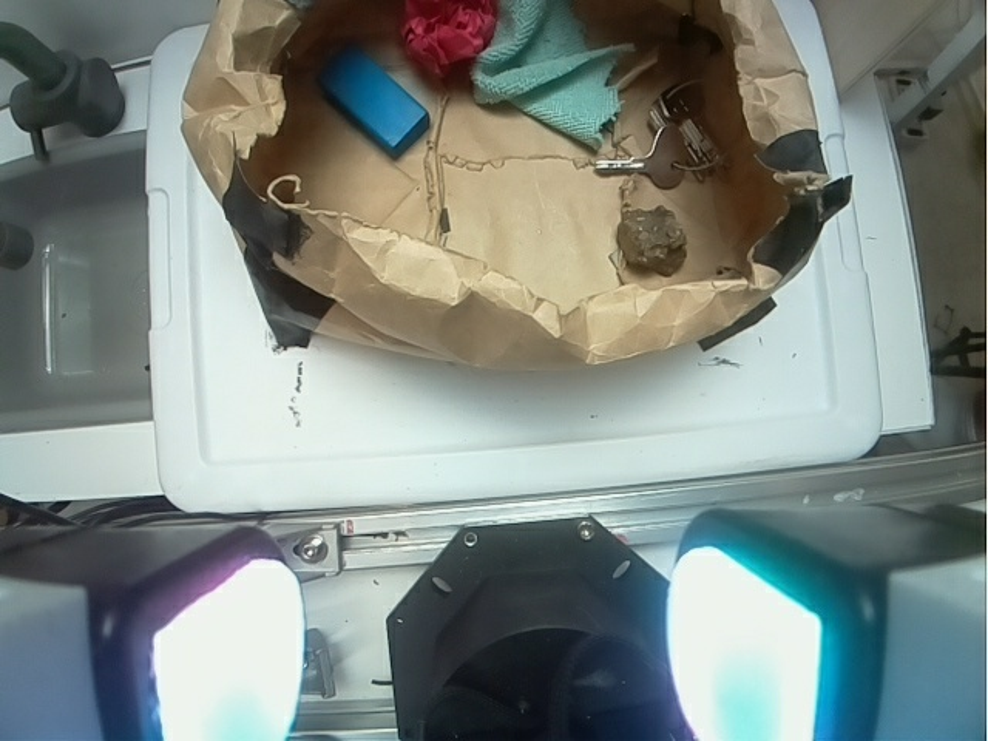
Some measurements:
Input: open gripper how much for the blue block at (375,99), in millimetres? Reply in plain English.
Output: The true width of the blue block at (375,99) is 33 millimetres.
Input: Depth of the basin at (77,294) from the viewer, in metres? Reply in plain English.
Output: The depth of the basin at (77,294) is 0.305 metres.
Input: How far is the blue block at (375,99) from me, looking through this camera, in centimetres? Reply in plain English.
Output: In camera coordinates, the blue block at (375,99) has a depth of 28.1 centimetres.
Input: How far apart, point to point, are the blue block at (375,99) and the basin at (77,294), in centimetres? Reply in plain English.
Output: Straight-line distance, the blue block at (375,99) to the basin at (77,294): 22.1 centimetres.
